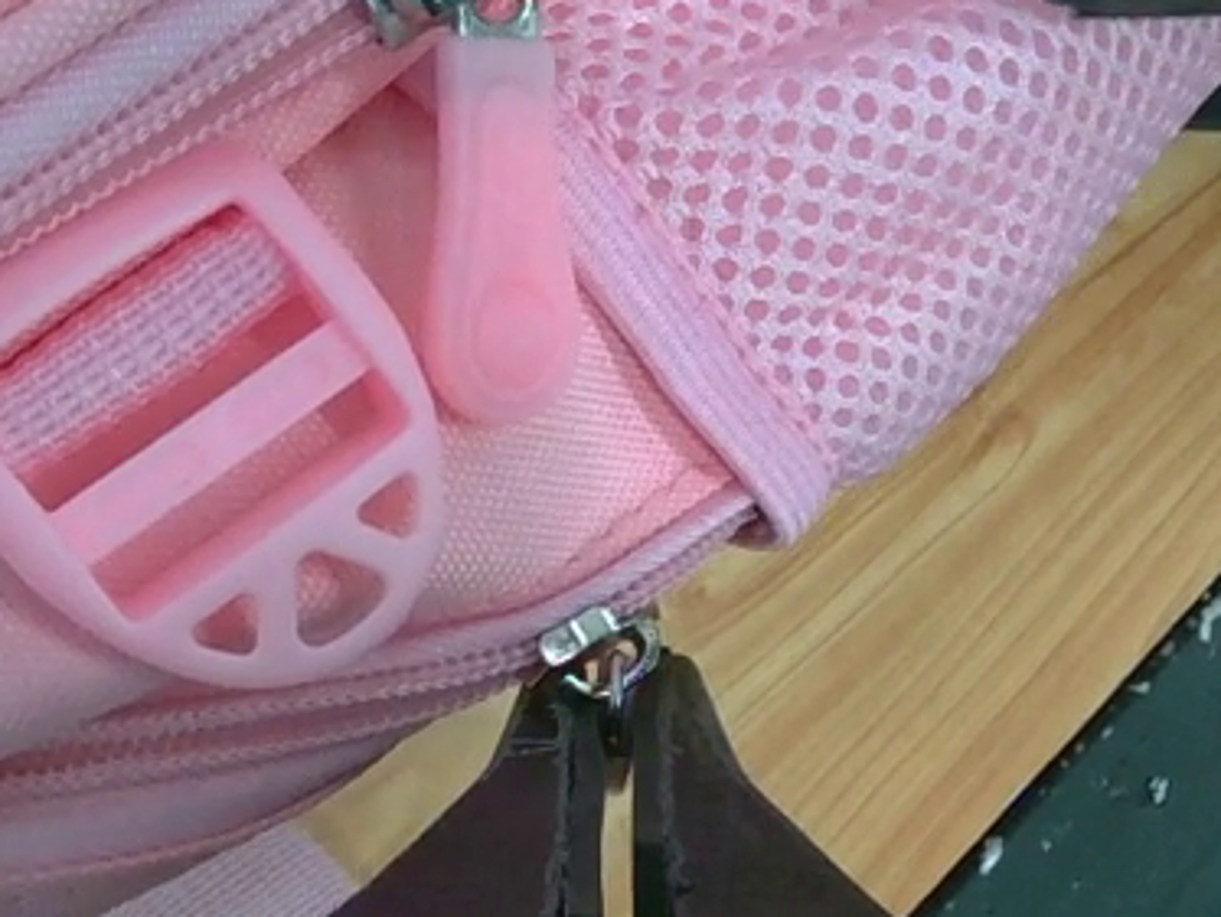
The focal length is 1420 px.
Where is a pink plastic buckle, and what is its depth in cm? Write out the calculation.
Position in the image: (256, 605)
Opposite edges: (57, 236), (344, 665)
Span in pixels = sqrt((344 - 57)^2 + (665 - 236)^2) = 516 px
Physical span: about 4.1 cm
Distance = focal length * physical span / span in pixels = 1420 * 4.1 / 516 = 11.3 cm
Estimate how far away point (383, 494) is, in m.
0.12
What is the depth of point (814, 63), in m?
0.12
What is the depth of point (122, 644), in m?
0.11
